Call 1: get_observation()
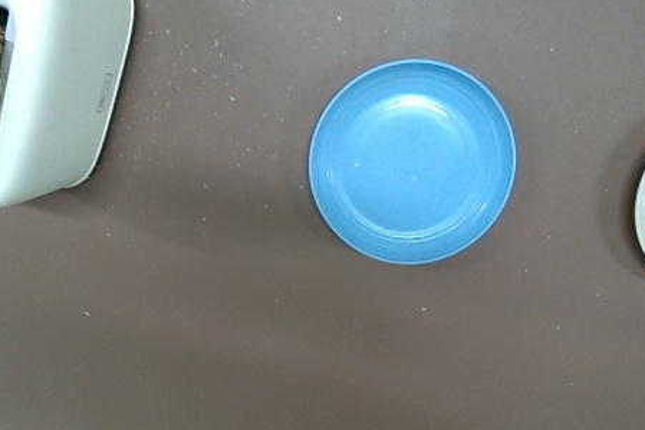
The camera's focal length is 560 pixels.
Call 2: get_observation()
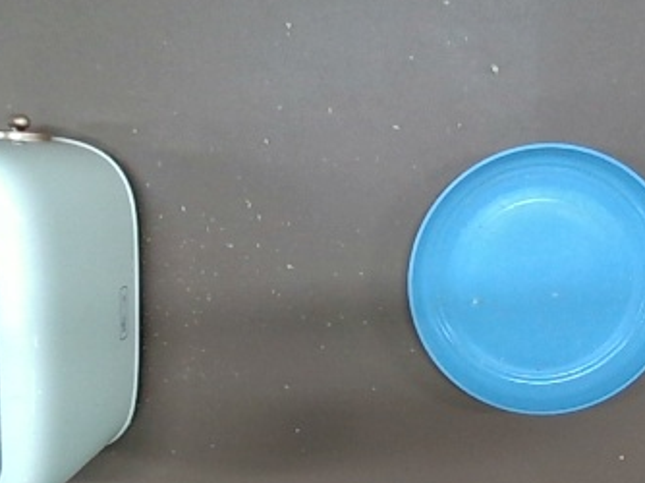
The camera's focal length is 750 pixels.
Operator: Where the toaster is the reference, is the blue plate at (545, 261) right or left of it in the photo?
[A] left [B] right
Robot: B
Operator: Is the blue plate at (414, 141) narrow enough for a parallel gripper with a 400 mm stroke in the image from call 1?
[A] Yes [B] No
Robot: A
